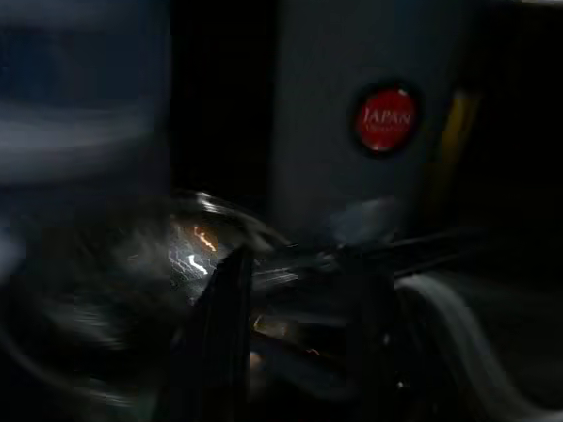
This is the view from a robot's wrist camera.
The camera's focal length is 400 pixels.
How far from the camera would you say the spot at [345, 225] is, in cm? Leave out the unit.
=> 28.4
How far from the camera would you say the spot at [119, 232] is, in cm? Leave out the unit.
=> 24.6
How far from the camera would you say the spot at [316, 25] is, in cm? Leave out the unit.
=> 23.0
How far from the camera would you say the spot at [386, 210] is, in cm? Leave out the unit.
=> 28.4
